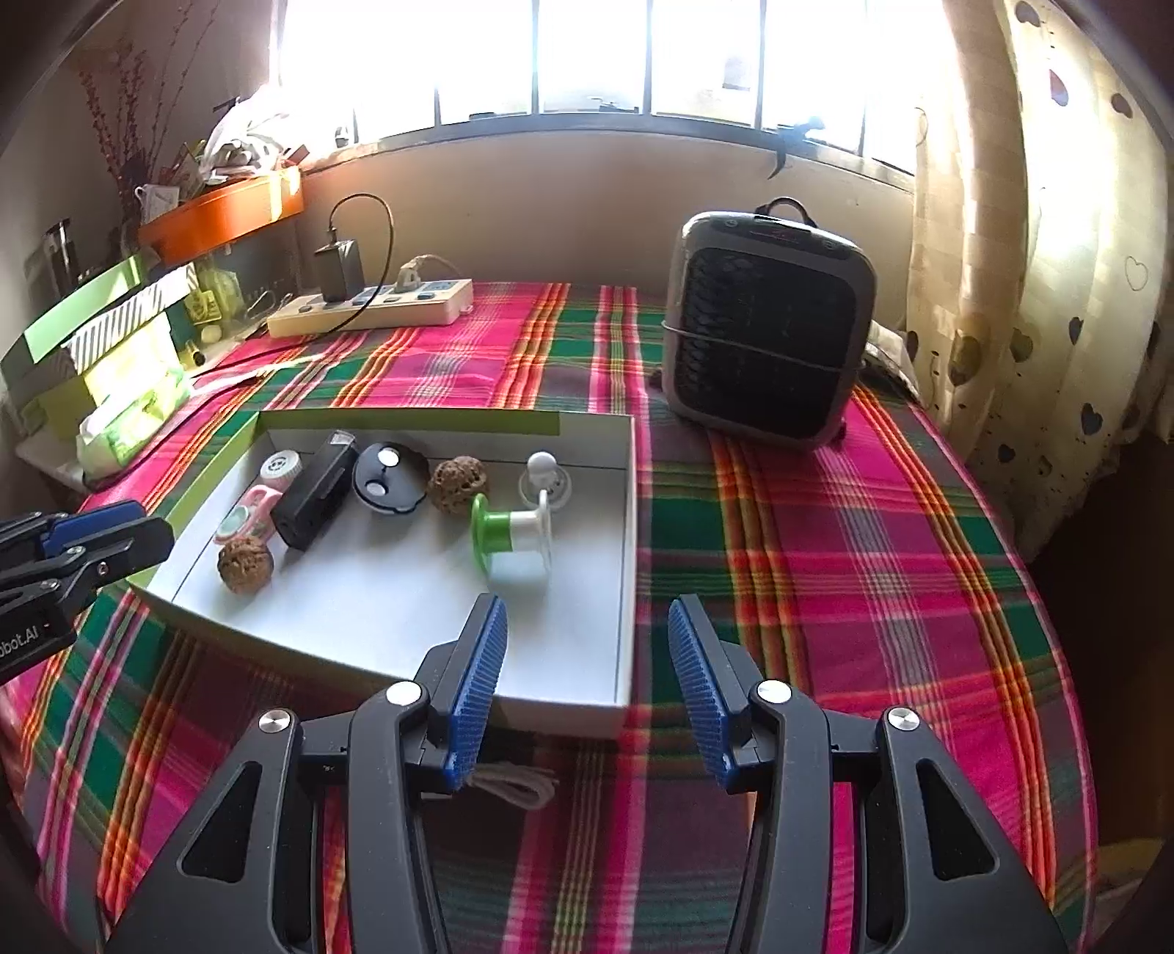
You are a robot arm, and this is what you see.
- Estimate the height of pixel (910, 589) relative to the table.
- 0.0 cm
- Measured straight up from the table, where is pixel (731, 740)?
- 8.1 cm
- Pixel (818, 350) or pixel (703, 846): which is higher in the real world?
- Pixel (818, 350)
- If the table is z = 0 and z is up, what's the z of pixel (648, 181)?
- 12.7 cm
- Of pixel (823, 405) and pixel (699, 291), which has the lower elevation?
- Pixel (823, 405)
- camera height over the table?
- 15.9 cm
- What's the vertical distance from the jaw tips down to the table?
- 4.4 cm
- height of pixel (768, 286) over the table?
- 10.0 cm
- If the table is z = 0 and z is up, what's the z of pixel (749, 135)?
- 20.7 cm
